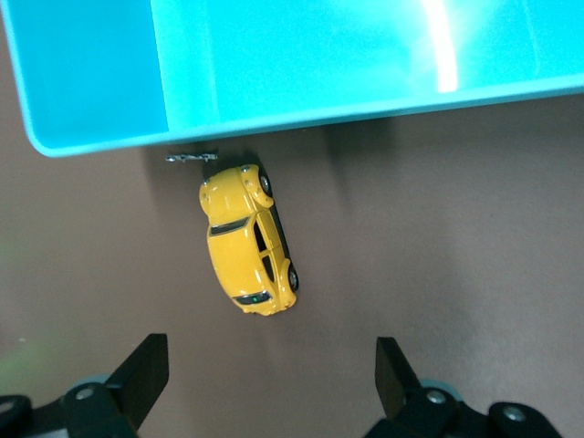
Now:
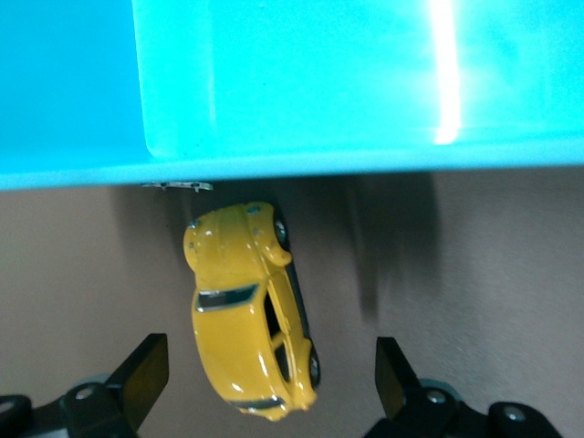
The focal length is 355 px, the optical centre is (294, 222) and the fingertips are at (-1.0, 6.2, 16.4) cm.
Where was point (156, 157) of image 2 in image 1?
[173, 128]
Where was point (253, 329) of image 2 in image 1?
[247, 244]
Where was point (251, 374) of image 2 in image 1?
[247, 277]
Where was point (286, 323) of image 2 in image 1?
[270, 243]
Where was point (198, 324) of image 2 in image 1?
[211, 245]
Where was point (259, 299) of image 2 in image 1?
[250, 225]
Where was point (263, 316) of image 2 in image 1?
[253, 235]
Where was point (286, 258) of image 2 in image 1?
[269, 201]
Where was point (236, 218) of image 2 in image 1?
[234, 175]
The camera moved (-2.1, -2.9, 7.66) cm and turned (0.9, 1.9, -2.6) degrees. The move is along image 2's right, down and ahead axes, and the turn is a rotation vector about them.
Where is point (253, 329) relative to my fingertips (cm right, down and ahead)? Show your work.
Match in image 1: (247, 244)
Lens distortion: small
Corrected for the turn = (247, 244) rotated by (-0.9, -1.9, 2.6) degrees = (234, 247)
Parallax in y = 247 − 329 = -82 px
Pixels from centre = 247 − 222 = 25 px
Depth = (focal length × move down − pixels from centre × move ahead) / parallax = (355 × (-2.9) − 25 × 7.66) / (-82) = (-1029.5 − 191.5) / (-82) = -1221 / (-82) = 14.9 cm
Right of the camera = (x − centre x) × depth / focal length = (253 − 294) × 14.9 / 355 = -1.7 cm
Down from the camera = (y − centre y) × depth / focal length = (329 − 222) × 14.9 / 355 = 4.5 cm
Offset = (right, down, depth) − fingertips = (-1.7, 4.5, 14.9) − (-1.0, 6.2, 16.4) = (-0.7, -1.7, -1.5) cm
Would closing now pinch that exact spot? no
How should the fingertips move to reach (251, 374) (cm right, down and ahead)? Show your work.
Match in image 1: (247, 277)
Lens distortion: small
Corrected for the turn = (247, 277) rotated by (-0.9, -1.9, 2.6) degrees = (232, 281)
Parallax in y = 281 − 374 = -93 px
Pixels from centre = 281 − 222 = 59 px
Depth = (focal length × move down − pixels from centre × move ahead) / parallax = (355 × (-2.9) − 59 × 7.66) / (-93) = (-1029.5 − 451.94) / (-93) = -1481.44 / (-93) = 15.9 cm
Right of the camera = (x − centre x) × depth / focal length = (251 − 294) × 15.9 / 355 = -1.9 cm
Down from the camera = (y − centre y) × depth / focal length = (374 − 222) × 15.9 / 355 = 6.8 cm
Offset = (right, down, depth) − fingertips = (-1.9, 6.8, 15.9) − (-1.0, 6.2, 16.4) = (-0.9, 0.6, -0.5) cm
Would closing now pinch that exact spot? yes
